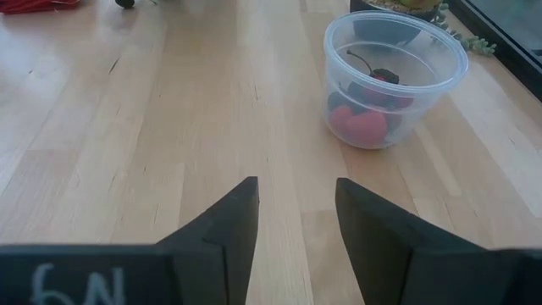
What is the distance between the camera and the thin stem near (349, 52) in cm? About 25.3 centimeters.
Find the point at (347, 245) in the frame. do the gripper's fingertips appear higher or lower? Higher.
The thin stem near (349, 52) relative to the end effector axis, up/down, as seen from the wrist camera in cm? Up 5.3 centimeters.
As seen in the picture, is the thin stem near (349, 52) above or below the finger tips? Above.
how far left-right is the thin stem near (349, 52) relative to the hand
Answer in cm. Right 6.2 centimeters.
